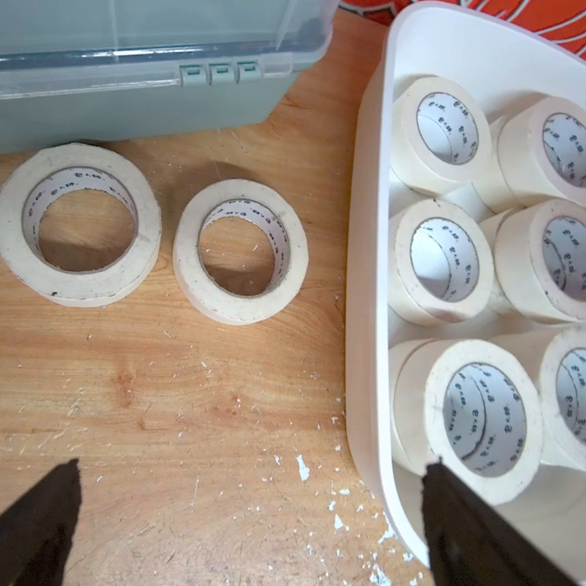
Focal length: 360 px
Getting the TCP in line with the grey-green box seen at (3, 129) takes 17 centimetres to the left and 6 centimetres up.
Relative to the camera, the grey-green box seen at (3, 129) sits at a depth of 26 centimetres.
